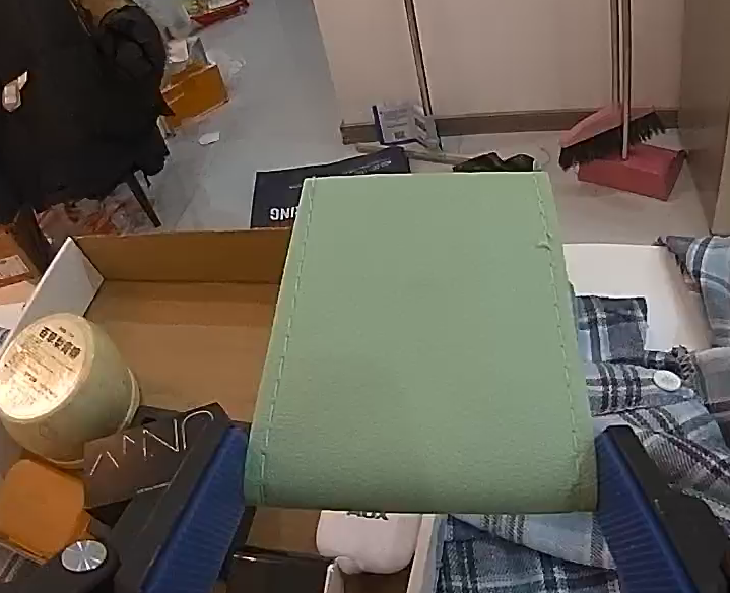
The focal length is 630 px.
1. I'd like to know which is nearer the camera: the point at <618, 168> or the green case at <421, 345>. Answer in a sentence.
The green case at <421, 345> is in front.
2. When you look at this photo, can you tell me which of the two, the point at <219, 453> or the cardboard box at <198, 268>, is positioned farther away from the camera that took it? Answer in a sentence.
It's the cardboard box at <198, 268>.
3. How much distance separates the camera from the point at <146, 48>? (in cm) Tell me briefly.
Roughly 125.8 cm.
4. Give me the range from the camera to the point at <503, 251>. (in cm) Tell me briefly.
Depth: 14.9 cm.
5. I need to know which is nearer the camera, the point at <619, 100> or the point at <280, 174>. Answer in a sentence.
The point at <619, 100> is nearer the lens.
